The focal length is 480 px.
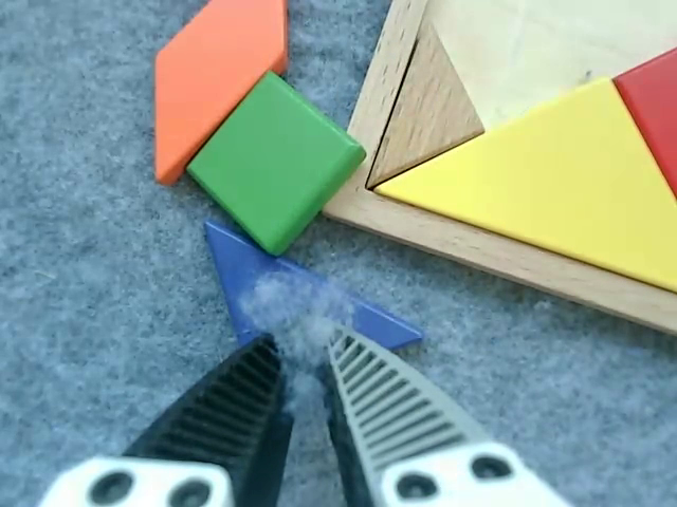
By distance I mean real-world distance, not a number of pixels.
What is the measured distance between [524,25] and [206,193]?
9.9 cm

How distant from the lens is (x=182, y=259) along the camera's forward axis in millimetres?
132

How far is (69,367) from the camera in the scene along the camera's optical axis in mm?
131

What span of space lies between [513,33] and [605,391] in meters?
0.100

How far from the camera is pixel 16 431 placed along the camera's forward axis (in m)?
0.130

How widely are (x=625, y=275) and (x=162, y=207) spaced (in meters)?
0.123

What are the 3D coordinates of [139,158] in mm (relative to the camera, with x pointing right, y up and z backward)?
(-56, 27, -134)

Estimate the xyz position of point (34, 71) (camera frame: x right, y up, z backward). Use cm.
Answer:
(-8.7, 5.2, -13.7)

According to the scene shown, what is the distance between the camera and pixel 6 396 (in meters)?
0.131

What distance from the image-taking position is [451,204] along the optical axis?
122mm

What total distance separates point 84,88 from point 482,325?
13.0cm

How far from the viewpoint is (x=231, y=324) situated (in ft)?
0.428

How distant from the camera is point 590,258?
0.395 feet

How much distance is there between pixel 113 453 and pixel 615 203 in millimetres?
146

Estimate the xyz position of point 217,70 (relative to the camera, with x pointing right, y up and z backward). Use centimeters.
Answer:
(-3.2, 4.9, -12.7)

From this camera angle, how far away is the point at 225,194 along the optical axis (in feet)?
0.403

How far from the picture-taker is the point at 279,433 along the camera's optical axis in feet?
0.335

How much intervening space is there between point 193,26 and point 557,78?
100mm
